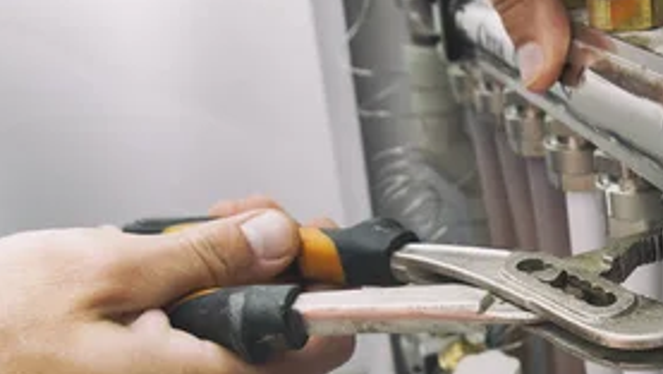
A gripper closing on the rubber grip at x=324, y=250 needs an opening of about 0.02 m.
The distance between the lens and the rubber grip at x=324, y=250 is 0.45 m.
